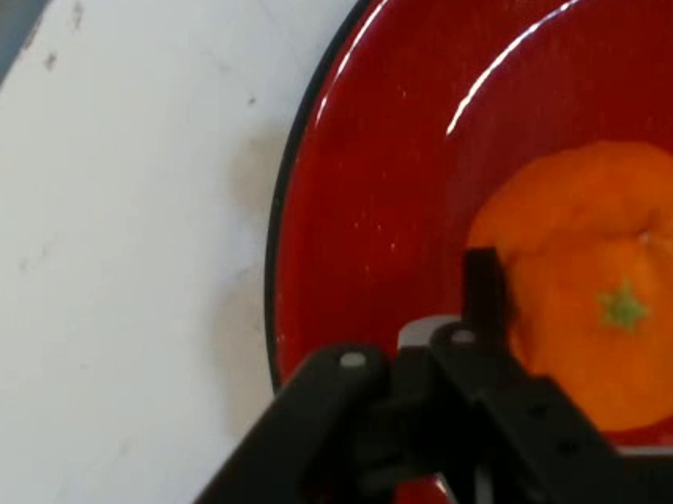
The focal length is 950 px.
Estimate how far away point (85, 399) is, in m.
0.28
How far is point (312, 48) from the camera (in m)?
0.29
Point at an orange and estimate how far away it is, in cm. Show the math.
Position in the image: (615, 248)
Edge pixels: (565, 151), (671, 414)
Size in pixels = sqrt((671 - 565)^2 + (414 - 151)^2) = 284 px
Real size: about 5.5 cm
Depth = focal length * real size / size in pixels = 950 * 5.5 / 284 = 18.4 cm
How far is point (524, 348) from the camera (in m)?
0.17
